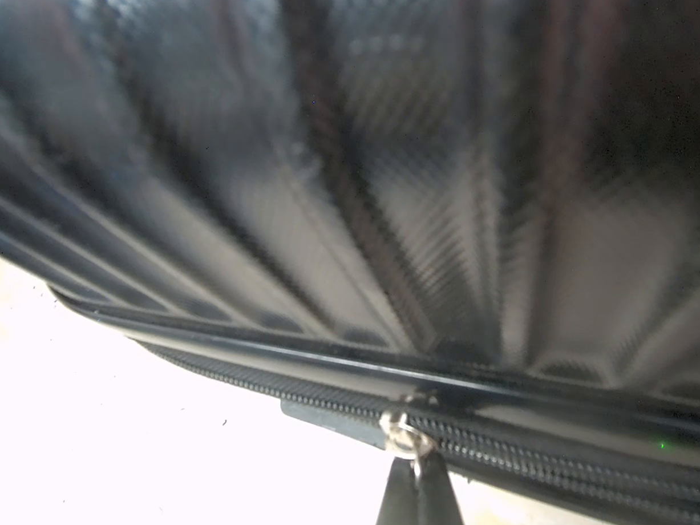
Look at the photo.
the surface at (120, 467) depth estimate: 262 mm
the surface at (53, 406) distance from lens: 307 mm
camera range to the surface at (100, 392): 297 mm
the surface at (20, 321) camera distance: 366 mm
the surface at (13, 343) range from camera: 355 mm
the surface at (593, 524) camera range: 158 mm
